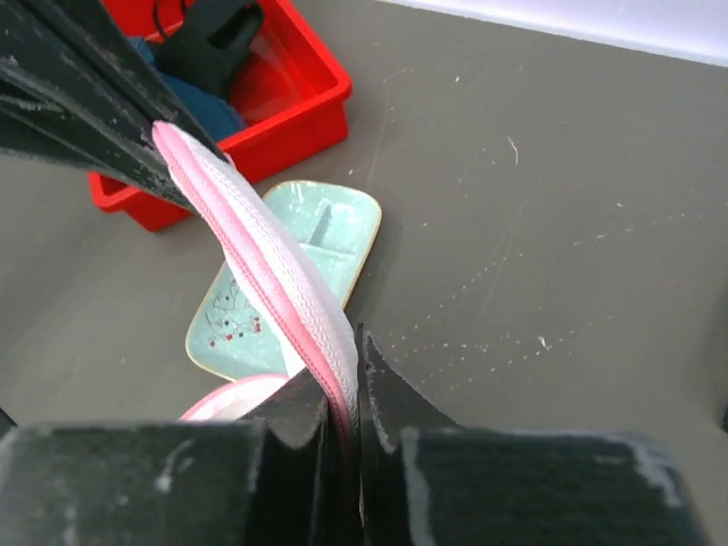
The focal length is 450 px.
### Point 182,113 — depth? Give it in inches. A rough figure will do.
Roughly 4 in from the viewpoint.

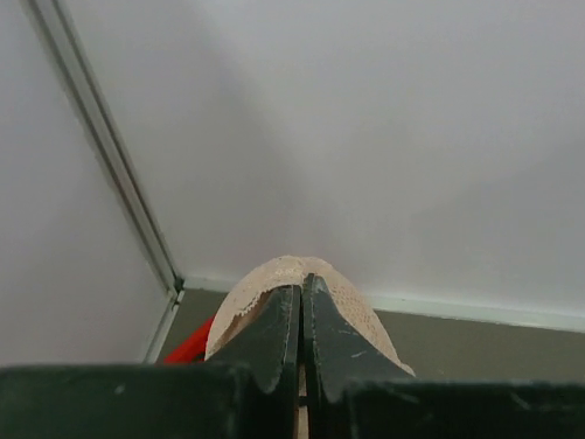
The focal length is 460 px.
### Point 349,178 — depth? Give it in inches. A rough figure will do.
Roughly 23 in from the viewpoint.

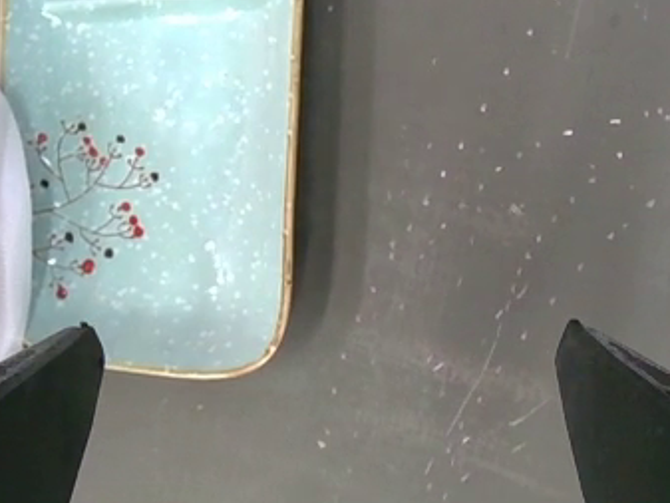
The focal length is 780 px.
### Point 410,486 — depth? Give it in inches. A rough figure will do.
Roughly 11 in from the viewpoint.

